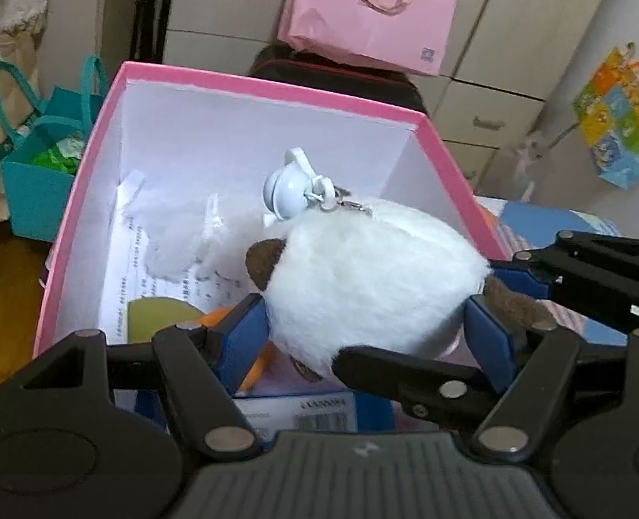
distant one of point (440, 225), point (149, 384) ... point (440, 225)
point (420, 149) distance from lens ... 11.9 inches
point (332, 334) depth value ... 5.7 inches
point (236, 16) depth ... 33.5 inches
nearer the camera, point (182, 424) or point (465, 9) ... point (182, 424)
